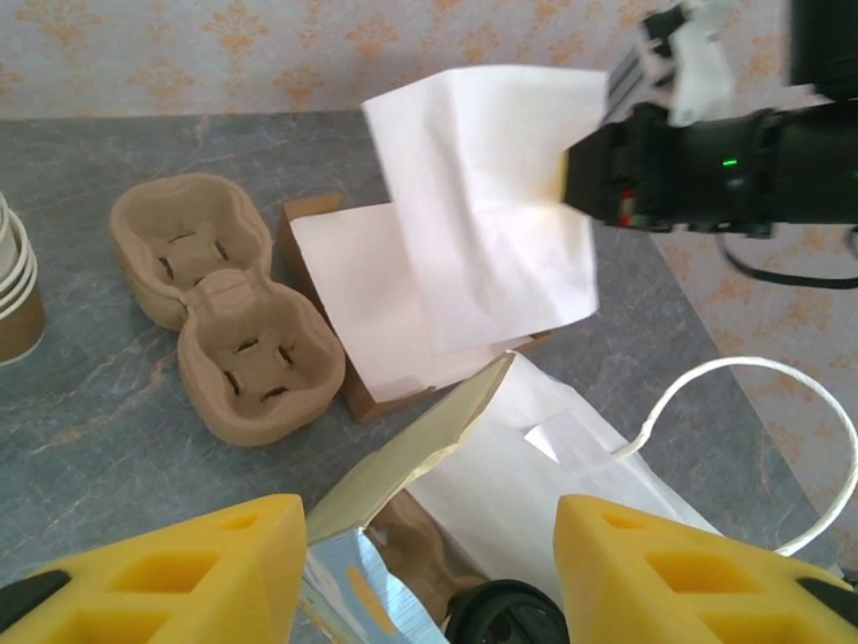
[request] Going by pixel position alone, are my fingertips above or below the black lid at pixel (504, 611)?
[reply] Above.
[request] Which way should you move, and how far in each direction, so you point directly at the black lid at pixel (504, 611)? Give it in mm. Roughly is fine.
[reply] right: 47; down: 230
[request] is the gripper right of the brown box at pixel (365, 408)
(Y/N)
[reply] Y.
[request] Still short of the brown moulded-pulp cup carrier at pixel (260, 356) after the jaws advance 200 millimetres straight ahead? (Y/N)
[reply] Y.
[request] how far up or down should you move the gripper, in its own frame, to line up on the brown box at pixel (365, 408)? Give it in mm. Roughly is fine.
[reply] down: 190
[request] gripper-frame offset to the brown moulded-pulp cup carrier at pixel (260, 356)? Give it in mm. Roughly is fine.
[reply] left: 134; down: 134; forward: 294
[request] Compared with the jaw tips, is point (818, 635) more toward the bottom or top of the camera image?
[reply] Bottom.
